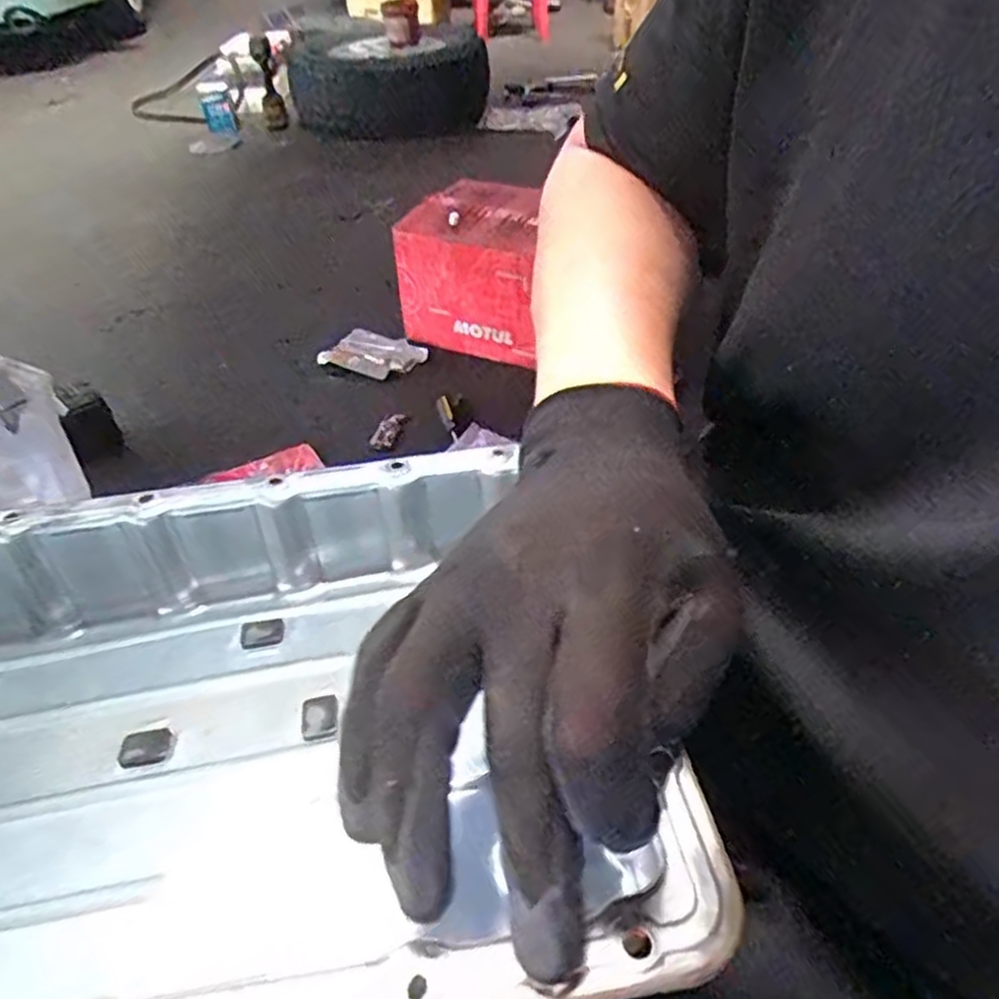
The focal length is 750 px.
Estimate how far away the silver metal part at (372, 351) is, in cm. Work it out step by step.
Edge pixels: (317, 361), (428, 352)
Real span ≈ 20.9 cm
Span in the image = √((428 − 317)² + (361 − 352)²) = 111 px
Distance from the camera = focal length × real span ÷ span in the image = 750 × 20.9 ÷ 111 = 141.2 cm
